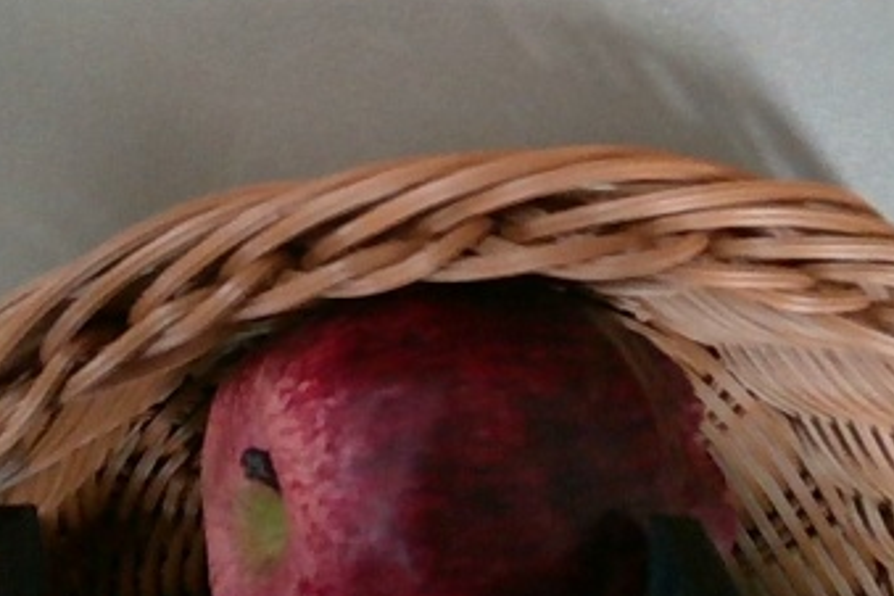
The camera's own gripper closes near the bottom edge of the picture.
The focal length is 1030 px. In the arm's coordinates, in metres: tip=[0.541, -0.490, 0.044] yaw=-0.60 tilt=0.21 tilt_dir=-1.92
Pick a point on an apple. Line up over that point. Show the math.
Apple: at (439, 570)
Where the gripper would land: (342, 569)
Gap right in the image ≈ 0.014 m
Gap up in the image ≈ 0.019 m
Image right, in the arm's axes = (cos(yaw), sin(yaw)) = (cos(-0.60), sin(-0.60)) = (0.825, -0.565)
Image up, in the arm's axes = (-sin(yaw), cos(yaw)) = (0.565, 0.825)
Move = gap right * image right + gap up * image up = 0.014 * (0.825, -0.565) + 0.019 * (0.565, 0.825) = (0.022, 0.008) m
Target = tip + move = (0.541, -0.490) + (0.022, 0.008) = (0.563, -0.482) m
Length of the move = sqrt(0.022^2 + 0.008^2) = 0.023 m
Lined up to begin with (within 0.02 m)? 0.023 >= 0.02, so no
